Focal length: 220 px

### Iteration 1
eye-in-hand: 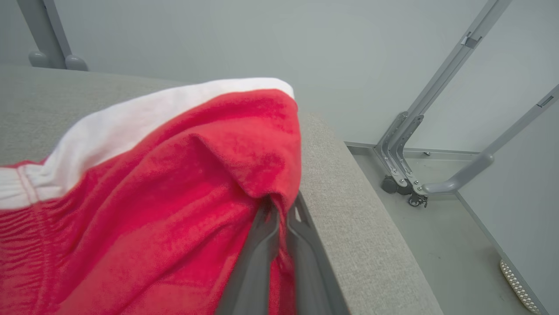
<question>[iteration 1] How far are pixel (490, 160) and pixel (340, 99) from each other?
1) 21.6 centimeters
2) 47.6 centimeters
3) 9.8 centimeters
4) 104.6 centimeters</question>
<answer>2</answer>
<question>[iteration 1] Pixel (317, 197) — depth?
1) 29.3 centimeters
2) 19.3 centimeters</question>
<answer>2</answer>

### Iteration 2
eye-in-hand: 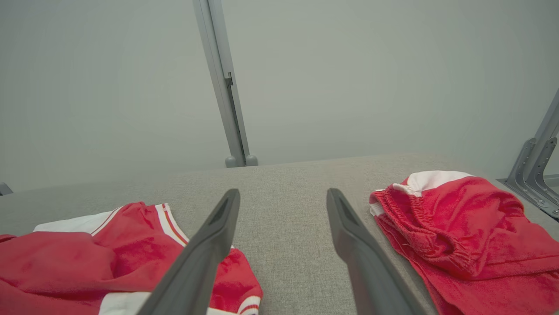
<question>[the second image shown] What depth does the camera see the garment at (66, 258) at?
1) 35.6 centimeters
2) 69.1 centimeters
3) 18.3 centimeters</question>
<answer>3</answer>
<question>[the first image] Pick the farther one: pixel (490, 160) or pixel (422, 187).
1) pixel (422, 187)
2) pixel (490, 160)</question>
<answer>1</answer>
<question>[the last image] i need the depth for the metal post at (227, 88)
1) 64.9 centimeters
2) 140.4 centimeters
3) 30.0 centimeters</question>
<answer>1</answer>
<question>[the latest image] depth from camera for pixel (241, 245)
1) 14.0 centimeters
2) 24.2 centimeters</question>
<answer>2</answer>
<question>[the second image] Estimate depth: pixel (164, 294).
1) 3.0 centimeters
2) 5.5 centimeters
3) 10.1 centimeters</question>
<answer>2</answer>
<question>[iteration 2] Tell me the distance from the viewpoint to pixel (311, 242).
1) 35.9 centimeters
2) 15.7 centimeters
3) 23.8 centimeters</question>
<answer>3</answer>
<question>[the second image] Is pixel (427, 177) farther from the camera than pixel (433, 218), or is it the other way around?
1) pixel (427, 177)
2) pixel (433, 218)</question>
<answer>1</answer>
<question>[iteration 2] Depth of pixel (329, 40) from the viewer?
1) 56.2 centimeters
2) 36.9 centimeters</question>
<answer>1</answer>
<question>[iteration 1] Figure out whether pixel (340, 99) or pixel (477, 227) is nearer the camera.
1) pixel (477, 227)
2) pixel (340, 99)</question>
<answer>2</answer>
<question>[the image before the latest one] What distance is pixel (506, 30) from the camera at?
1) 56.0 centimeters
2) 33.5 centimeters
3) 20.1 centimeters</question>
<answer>1</answer>
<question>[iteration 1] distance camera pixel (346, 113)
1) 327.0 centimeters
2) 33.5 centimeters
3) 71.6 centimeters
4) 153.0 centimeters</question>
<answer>3</answer>
